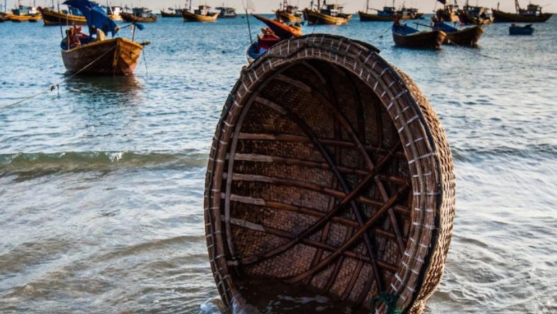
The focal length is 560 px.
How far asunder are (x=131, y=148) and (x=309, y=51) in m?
7.14

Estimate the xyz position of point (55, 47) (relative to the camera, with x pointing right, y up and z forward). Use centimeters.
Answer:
(-1678, 818, 4186)

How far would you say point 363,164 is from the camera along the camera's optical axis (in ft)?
13.2

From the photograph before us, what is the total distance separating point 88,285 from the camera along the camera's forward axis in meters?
4.56

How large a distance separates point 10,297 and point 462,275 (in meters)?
3.68

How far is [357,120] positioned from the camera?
401 cm

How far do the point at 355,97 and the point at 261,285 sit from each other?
59.5 inches

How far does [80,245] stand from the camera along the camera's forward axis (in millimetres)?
5393

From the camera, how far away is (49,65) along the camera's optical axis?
27.6m

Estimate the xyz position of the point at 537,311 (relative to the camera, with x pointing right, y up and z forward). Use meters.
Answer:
(1.90, -1.14, 4.10)

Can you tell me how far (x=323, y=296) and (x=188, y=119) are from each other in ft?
30.9

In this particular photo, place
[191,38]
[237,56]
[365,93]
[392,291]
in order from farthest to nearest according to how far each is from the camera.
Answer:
[191,38], [237,56], [365,93], [392,291]

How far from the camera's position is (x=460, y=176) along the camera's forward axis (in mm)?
7931

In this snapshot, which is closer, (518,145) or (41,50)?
(518,145)

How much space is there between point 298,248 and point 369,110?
45.1 inches

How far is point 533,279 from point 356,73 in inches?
111

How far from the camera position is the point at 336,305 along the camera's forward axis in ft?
12.6

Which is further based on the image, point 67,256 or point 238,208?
point 67,256

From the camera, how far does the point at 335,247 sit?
3.99 m

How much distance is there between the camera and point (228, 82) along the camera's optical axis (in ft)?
67.7

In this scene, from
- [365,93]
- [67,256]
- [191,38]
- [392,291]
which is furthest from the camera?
[191,38]

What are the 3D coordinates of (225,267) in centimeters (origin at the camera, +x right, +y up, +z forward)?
(-37, -77, 388)

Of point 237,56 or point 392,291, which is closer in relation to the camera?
point 392,291
